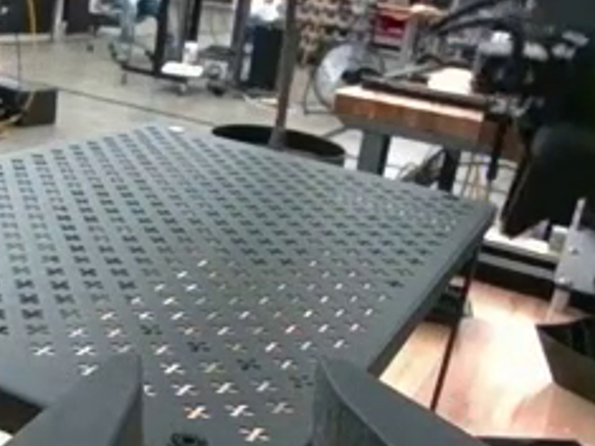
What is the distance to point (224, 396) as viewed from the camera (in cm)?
21.6

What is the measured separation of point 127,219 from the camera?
1.128ft

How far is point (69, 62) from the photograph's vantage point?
443.6 centimetres

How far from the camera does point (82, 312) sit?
0.825ft

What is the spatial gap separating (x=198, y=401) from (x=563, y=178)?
1.386 feet

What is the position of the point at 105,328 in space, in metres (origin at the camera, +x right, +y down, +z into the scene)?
(-0.059, 0.032, 0.244)

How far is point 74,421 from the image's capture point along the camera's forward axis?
79mm

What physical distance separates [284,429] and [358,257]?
0.14 metres

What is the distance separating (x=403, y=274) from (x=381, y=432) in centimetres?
23.9

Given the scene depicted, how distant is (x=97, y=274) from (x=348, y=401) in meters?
0.20

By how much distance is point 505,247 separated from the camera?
2.657 feet

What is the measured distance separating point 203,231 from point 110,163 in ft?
0.33

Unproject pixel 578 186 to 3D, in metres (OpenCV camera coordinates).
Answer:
(0.182, -0.023, 0.579)

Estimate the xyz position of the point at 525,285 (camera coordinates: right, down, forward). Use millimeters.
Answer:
(199, 56, 769)

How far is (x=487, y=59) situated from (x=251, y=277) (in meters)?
0.36

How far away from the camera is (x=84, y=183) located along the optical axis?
1.260 feet

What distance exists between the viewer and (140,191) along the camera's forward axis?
38.0cm

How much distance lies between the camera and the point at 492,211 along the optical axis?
17.02 inches
